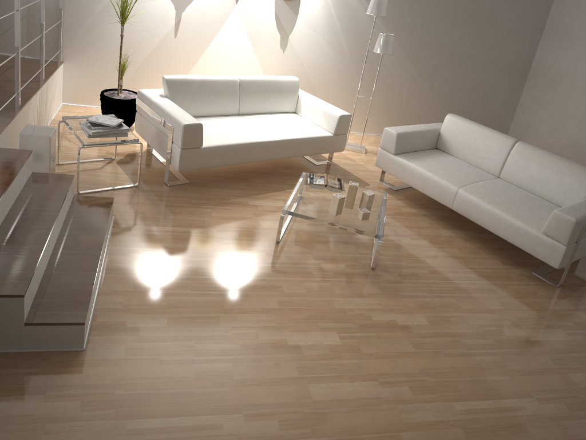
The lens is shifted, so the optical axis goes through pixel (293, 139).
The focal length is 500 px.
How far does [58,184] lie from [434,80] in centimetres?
452

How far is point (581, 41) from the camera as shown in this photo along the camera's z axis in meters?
5.63

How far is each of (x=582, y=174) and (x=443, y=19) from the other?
2.63 m

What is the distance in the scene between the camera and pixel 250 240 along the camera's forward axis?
3.45 metres

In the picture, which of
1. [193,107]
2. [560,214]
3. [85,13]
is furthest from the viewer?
[85,13]

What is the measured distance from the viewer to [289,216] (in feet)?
12.6

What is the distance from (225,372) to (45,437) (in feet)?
2.52

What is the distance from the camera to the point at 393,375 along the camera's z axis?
251cm

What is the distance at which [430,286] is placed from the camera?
3.32 m

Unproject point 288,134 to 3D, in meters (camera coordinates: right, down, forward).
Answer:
(-0.04, -0.04, 4.46)

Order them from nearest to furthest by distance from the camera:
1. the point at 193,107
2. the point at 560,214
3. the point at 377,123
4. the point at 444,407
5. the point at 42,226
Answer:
the point at 444,407 < the point at 42,226 < the point at 560,214 < the point at 193,107 < the point at 377,123

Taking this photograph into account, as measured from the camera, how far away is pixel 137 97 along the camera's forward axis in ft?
14.2

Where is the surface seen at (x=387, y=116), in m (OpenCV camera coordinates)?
(1.17, -0.29, 6.18)

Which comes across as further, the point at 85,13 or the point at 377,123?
the point at 377,123

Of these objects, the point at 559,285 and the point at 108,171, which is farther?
the point at 108,171

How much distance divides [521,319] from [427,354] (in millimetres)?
841

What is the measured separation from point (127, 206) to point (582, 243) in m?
3.26

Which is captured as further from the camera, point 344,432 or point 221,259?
point 221,259

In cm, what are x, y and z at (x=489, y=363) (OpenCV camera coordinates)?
(106, 121, 272)

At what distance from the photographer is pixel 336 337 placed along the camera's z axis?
2696mm

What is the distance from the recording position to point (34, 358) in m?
2.22

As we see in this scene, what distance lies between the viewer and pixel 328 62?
5.76m

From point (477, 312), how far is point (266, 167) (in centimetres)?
225
